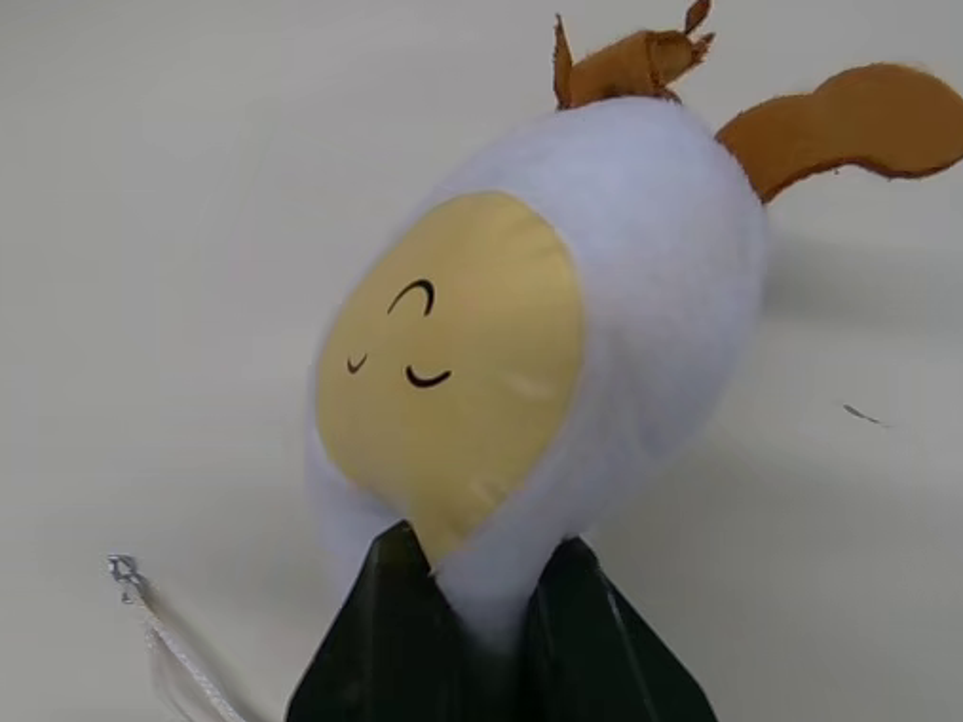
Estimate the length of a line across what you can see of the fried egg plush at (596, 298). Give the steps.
Physical span ≈ 4.1 cm
Edges: (458, 172), (715, 406)
Apparent span = √((715 − 458)² + (406 − 172)²) = 348 px
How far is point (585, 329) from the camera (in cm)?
7.1
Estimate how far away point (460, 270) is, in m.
0.08
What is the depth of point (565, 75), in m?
0.10
